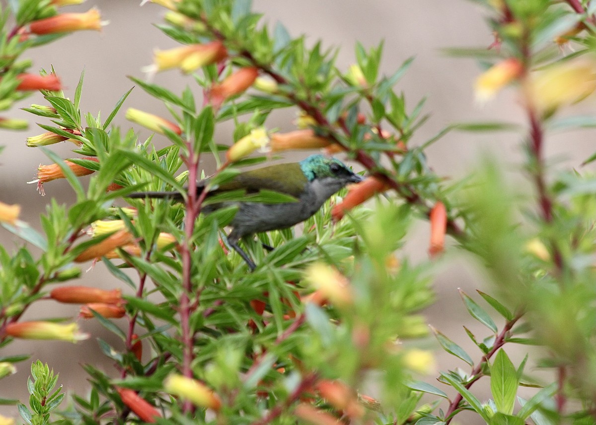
width of the flower bud at (45, 331) (centimeters)	0.8
real length of the flower bud at (45, 331) (centimeters)	3.8
Euclidean distance the green leaf at (152, 168) to the plant stem at (479, 365) (centimeters)	22.2
